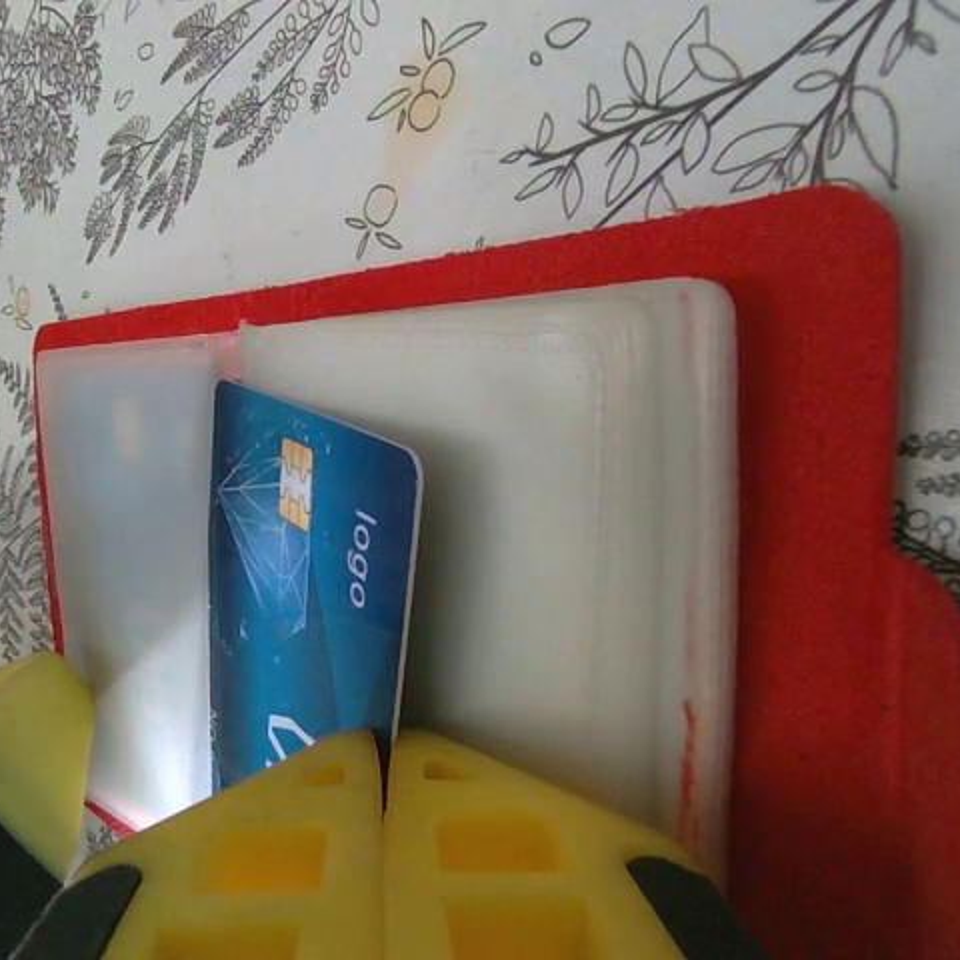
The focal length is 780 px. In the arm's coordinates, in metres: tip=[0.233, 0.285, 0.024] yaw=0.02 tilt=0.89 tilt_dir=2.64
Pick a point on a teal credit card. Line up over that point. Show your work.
Teal credit card: pixel (317, 499)
Going straight down, the gripper lands at: (446, 751)
Offset right in the picture ≈ -0.012 m
Offset up in the picture ≈ 0.033 m
Picture right, in the arm's axes = (cos(yaw), sin(yaw)) = (cos(0.02), sin(0.02)) = (1.000, 0.020)
Picture up, in the arm's axes = (-sin(yaw), cos(yaw)) = (-0.020, 1.000)
Move = offset right · picture right + offset up · picture up = -0.012 · (1.000, 0.020) + 0.033 · (-0.020, 1.000) = (-0.013, 0.033) m
New position = tip + move = (0.233, 0.285) + (-0.013, 0.033) = (0.220, 0.318) m
Length of the move = √((-0.013)² + 0.033²) = 0.035 m
Lined up before the move (within 0.02 m)? 0.035 ≥ 0.02, so no
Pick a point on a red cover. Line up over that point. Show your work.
Red cover: pixel (873, 701)
Going straight down, the gripper lands at: (446, 751)
Offset right in the picture ≈ 0.047 m
Offset up in the picture ≈ 0.017 m
Picture right, in the arm's axes = (cos(yaw), sin(yaw)) = (cos(0.02), sin(0.02)) = (1.000, 0.020)
Picture up, in the arm's axes = (-sin(yaw), cos(yaw)) = (-0.020, 1.000)
Move = offset right · picture right + offset up · picture up = 0.047 · (1.000, 0.020) + 0.017 · (-0.020, 1.000) = (0.047, 0.018) m
New position = tip + move = (0.233, 0.285) + (0.047, 0.018) = (0.280, 0.303) m
Length of the move = √(0.047² + 0.018²) = 0.050 m
Lined up before the move (within 0.02 m)? 0.050 ≥ 0.02, so no
